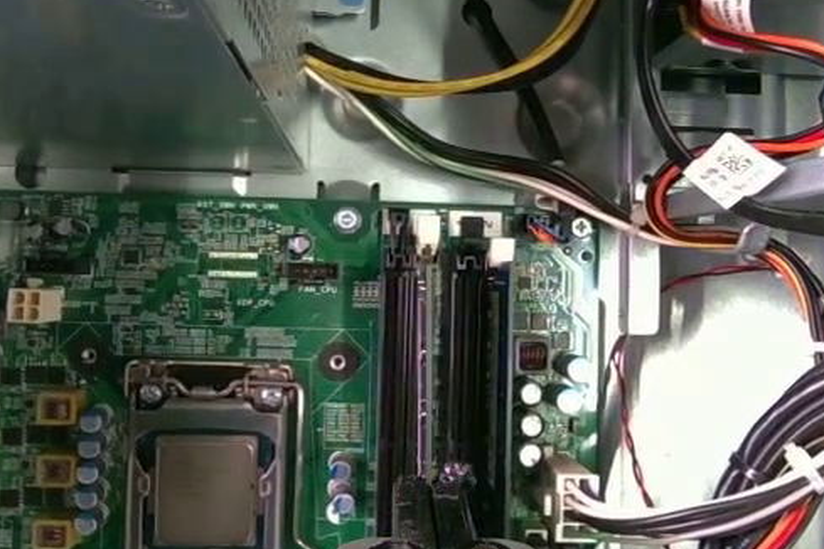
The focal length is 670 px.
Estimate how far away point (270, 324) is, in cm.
20.4
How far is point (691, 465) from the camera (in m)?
0.222
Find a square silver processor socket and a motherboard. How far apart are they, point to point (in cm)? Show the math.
Square silver processor socket: at (206, 470), depth: about 19.6 cm
Motherboard: at (123, 394), depth: about 19.8 cm
Difference across the image: about 3.3 cm
Depth difference = 19.8 - 19.6 = 0.2 cm
Distance = sqrt(difference across the image^2 + depth difference^2) = sqrt(3.3^2 + 0.2^2) = 3.3 cm
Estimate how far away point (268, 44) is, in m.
0.127
